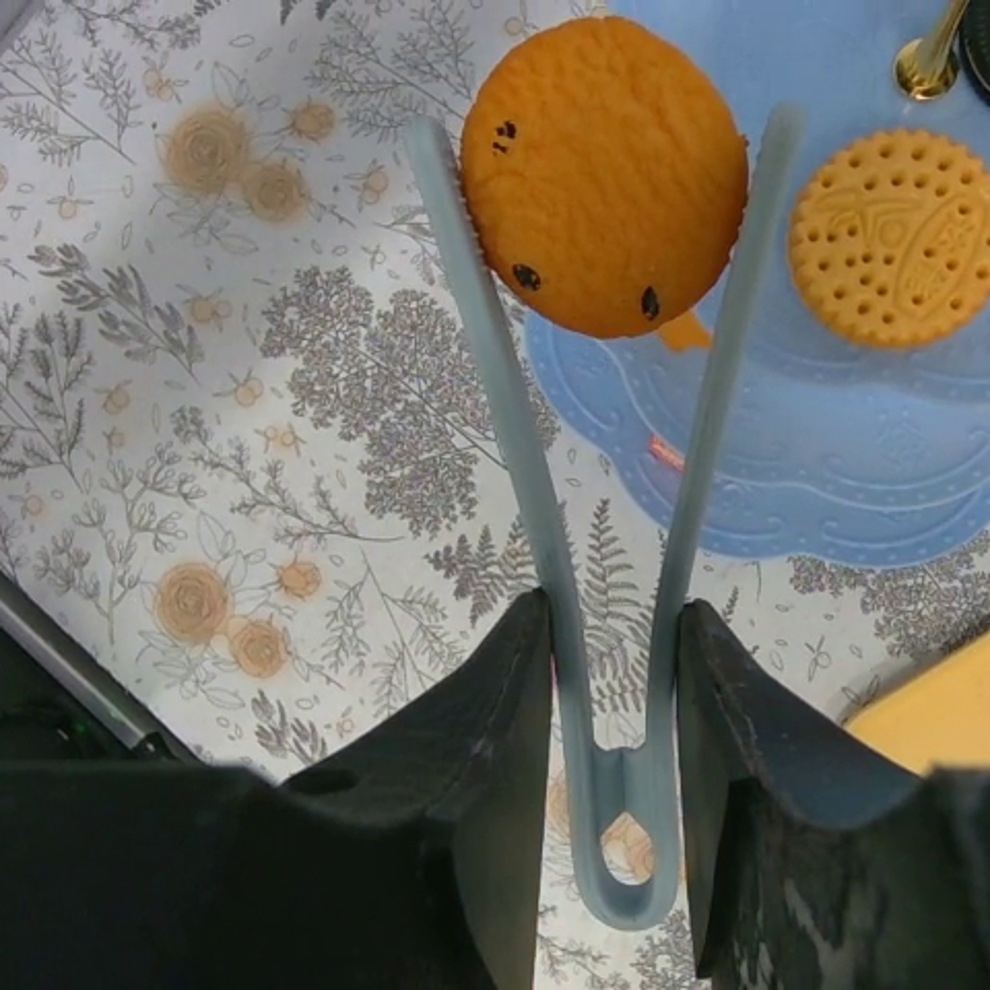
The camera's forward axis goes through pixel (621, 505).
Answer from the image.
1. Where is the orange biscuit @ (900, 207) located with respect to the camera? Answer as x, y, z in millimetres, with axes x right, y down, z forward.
(61, -65, 194)
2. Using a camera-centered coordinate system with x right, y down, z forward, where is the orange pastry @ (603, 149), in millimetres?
(-2, -48, 120)
